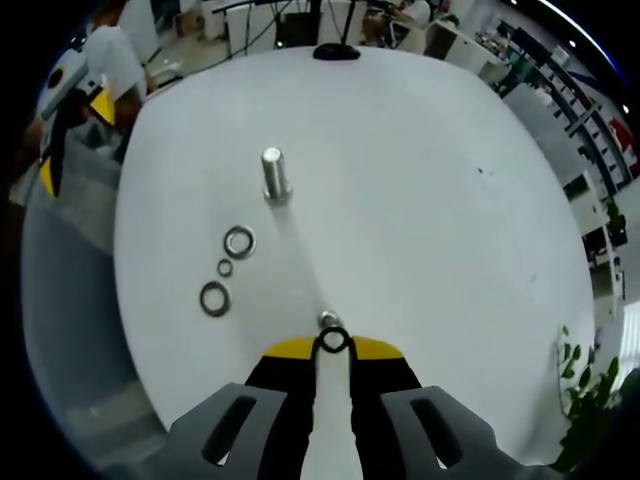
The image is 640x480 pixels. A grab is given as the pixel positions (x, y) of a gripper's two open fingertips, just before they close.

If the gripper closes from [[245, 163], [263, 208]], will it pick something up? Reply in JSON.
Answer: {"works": false, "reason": "slips"}

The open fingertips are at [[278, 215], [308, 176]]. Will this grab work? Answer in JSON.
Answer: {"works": false, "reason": "misses"}

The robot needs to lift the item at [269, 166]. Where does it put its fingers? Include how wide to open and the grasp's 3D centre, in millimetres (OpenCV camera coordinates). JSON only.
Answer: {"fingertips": [[251, 176], [299, 176]], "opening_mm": 46, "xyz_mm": [-49, -65, 188]}

